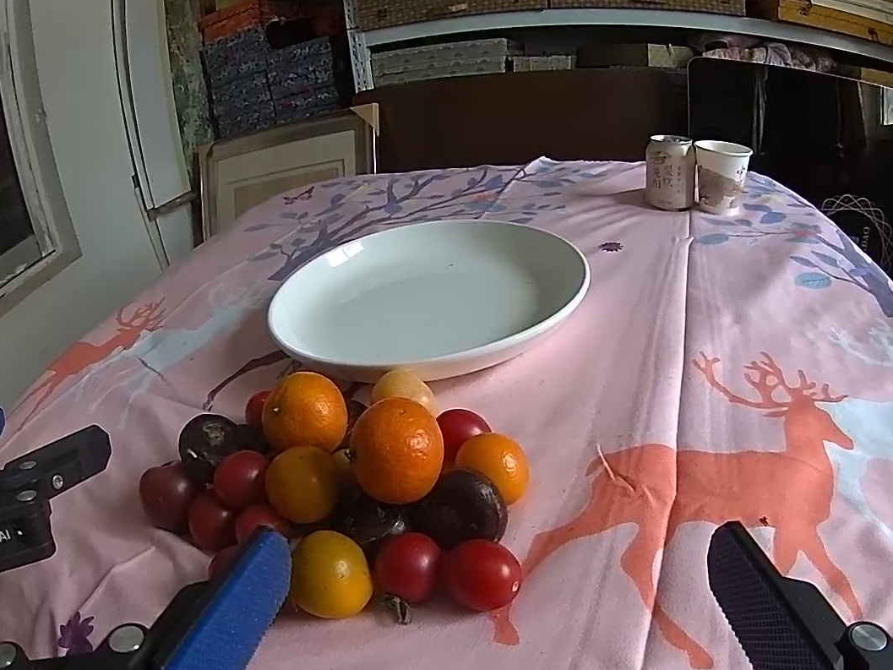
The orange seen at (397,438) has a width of 4.0 cm.
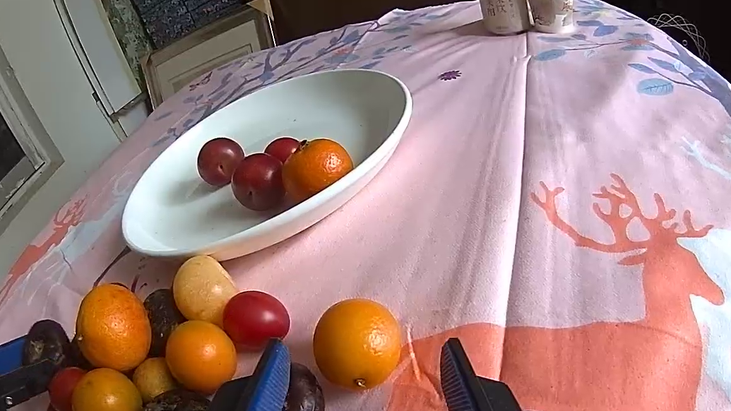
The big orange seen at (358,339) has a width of 3.5 cm.
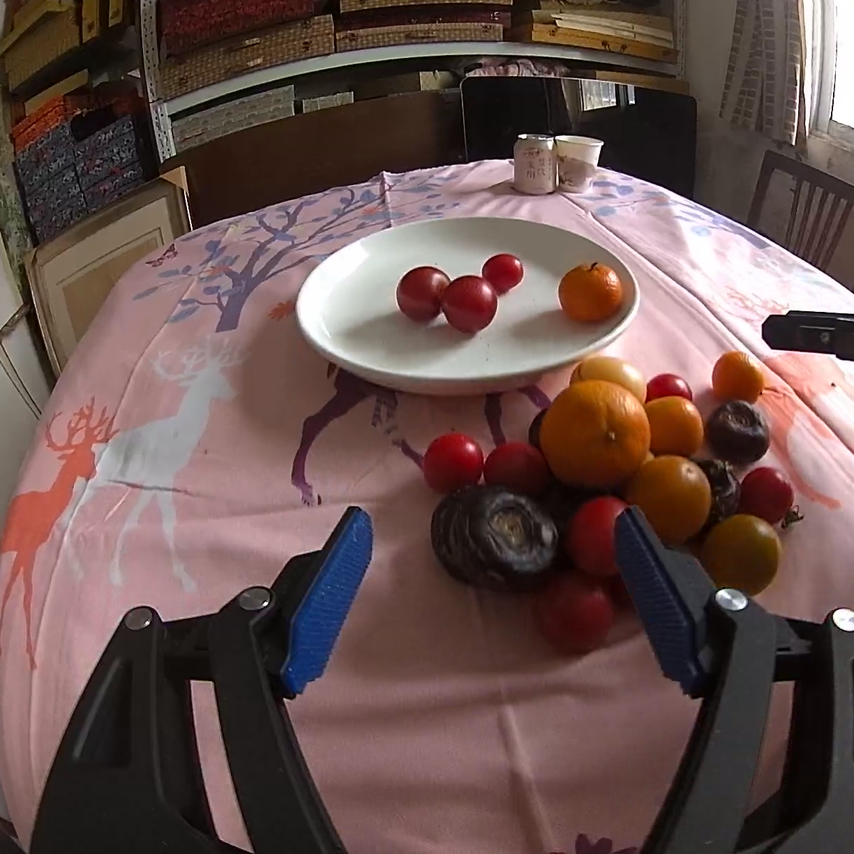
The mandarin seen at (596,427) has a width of 4.6 cm.
